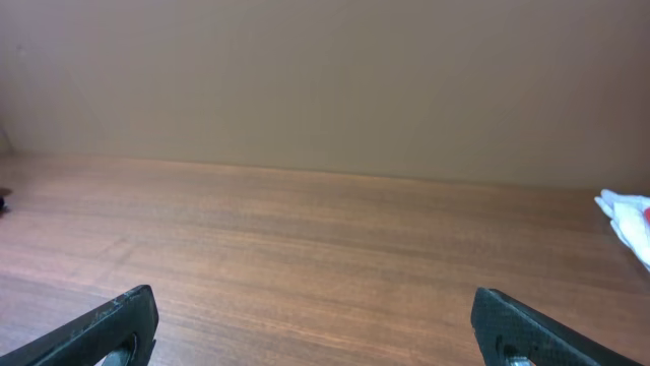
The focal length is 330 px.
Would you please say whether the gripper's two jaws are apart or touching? Apart
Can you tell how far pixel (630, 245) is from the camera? 406 millimeters
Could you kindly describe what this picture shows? A mostly bare brown wood-grain surface in front of a plain beige wall, with two dark gripper jaws at the bottom, a white item with a bit of red at the right edge, and a small dark object at the left edge.
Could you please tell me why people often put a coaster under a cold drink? It keeps moisture from the glass from marking the surface underneath.
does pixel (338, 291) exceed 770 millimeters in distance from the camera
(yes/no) No
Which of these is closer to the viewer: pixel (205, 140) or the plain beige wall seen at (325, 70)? The plain beige wall seen at (325, 70)
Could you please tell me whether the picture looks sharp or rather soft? Rather soft
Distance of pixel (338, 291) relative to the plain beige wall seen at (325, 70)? 364 millimeters
